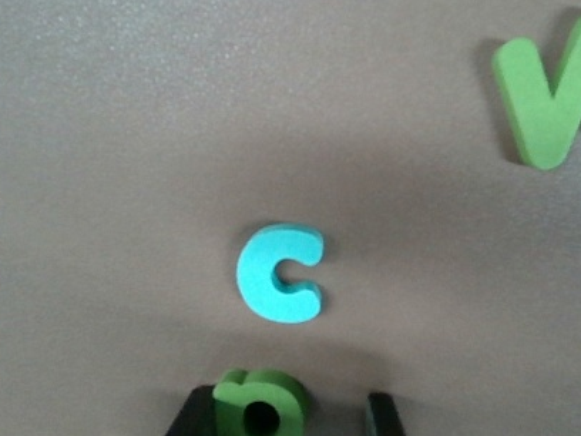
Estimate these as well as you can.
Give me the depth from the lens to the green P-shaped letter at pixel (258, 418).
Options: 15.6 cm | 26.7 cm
15.6 cm
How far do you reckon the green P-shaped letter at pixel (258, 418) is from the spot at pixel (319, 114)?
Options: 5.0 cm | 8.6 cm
8.6 cm
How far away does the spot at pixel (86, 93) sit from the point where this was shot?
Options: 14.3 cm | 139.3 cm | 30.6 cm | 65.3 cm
14.3 cm
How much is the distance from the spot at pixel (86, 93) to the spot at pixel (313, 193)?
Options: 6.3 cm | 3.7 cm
6.3 cm
